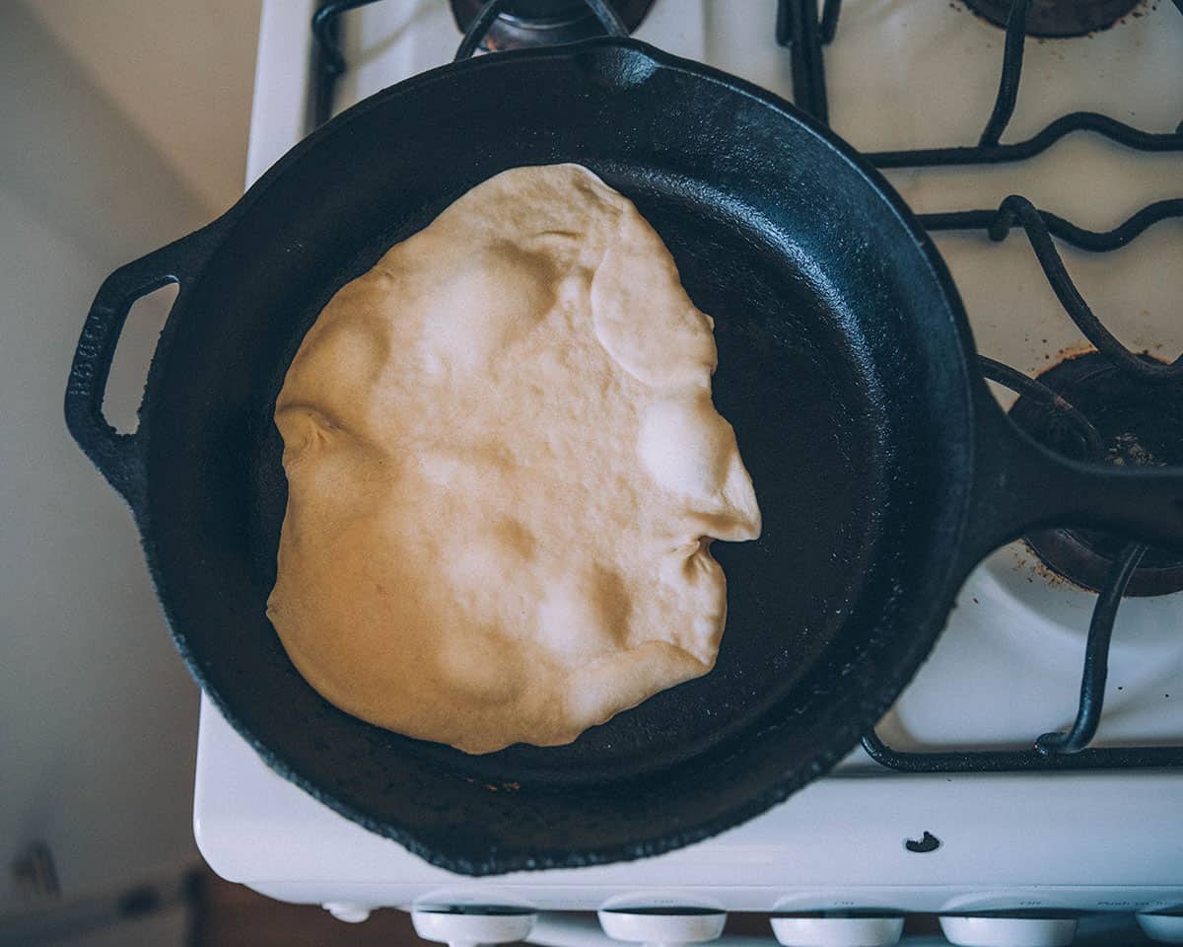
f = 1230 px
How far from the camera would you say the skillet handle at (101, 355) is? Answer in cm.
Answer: around 39.7 cm
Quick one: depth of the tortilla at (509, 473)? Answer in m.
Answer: around 0.430 m
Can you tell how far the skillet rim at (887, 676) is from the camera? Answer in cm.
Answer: around 36.6 cm
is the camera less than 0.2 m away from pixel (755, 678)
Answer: no
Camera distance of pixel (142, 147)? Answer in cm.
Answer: around 57.6 cm
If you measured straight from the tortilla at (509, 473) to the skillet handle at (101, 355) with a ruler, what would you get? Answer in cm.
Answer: around 13.9 cm
